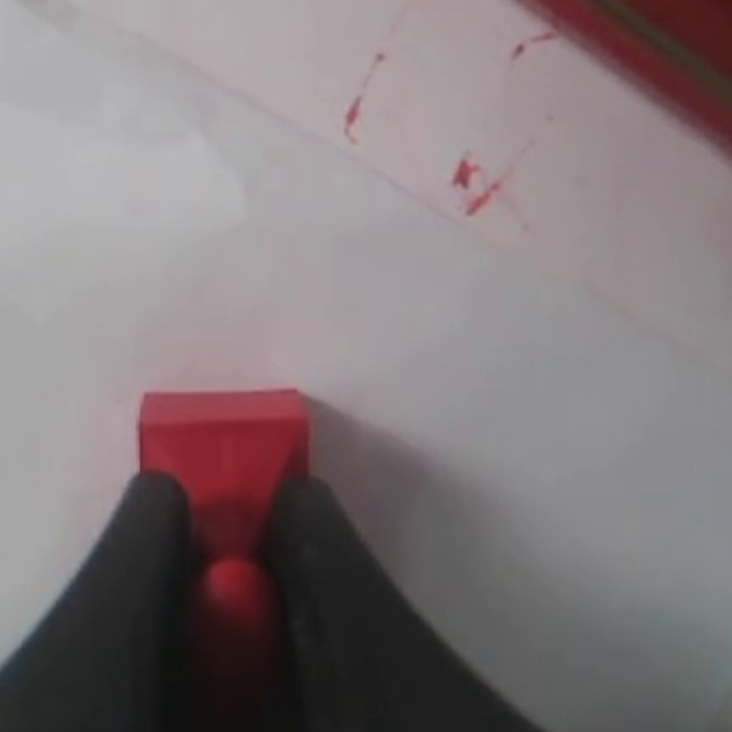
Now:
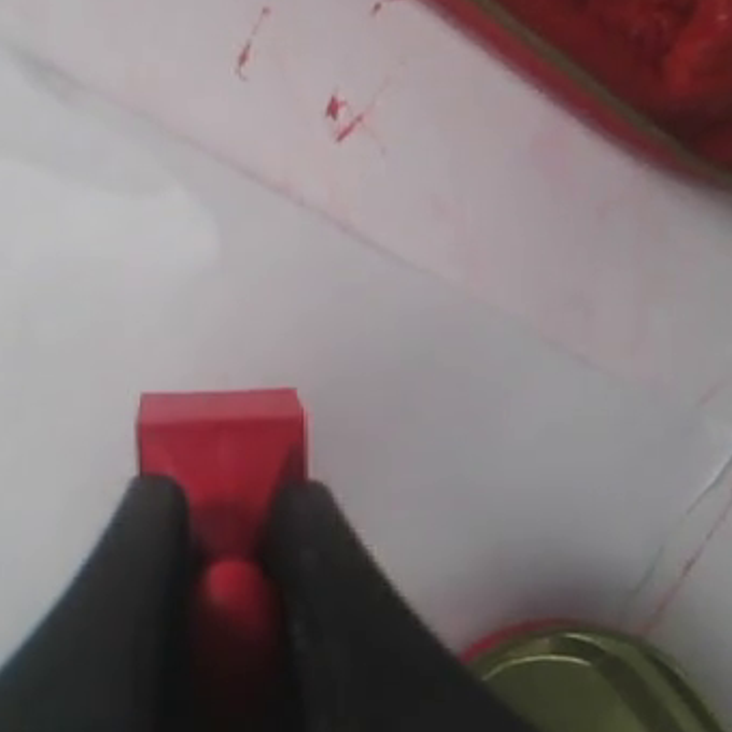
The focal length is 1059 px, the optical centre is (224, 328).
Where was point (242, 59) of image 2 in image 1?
[350, 116]
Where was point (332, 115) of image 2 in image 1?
[462, 183]
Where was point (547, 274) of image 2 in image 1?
[725, 371]
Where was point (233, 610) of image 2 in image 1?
moved
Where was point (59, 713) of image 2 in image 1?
on the gripper
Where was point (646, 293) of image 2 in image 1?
out of view
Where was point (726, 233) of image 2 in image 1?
out of view
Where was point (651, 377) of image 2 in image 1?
out of view
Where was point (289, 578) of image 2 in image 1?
on the gripper
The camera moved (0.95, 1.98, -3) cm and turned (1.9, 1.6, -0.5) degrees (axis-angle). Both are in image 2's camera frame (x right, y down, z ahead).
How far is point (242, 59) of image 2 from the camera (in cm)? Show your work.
Same point in image 1: (350, 116)
Lens distortion: small
With the camera's turn undone = (350, 116) rotated by (-1.9, -1.6, 0.5) degrees = (321, 154)
Disparity in y = 154 - 59 = 95 px
Pixels from centre = 154 - 328 = -174 px
Depth = (focal length * move down - pixels from centre * move ahead) / disparity = (1059 * 1.98 - (-174) * (-3)) / 95 = (2096.82 - 522) / 95 = 1574.82 / 95 = 16.6 cm
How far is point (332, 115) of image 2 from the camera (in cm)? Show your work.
Same point in image 1: (462, 183)
Lens distortion: small
With the camera's turn undone = (462, 183) rotated by (-1.9, -1.6, 0.5) degrees = (431, 221)
Disparity in y = 221 - 115 = 106 px
Pixels from centre = 221 - 328 = -107 px
Depth = (focal length * move down - pixels from centre * move ahead) / disparity = (1059 * 1.98 - (-107) * (-3)) / 106 = (2096.82 - 321) / 106 = 1775.82 / 106 = 16.8 cm
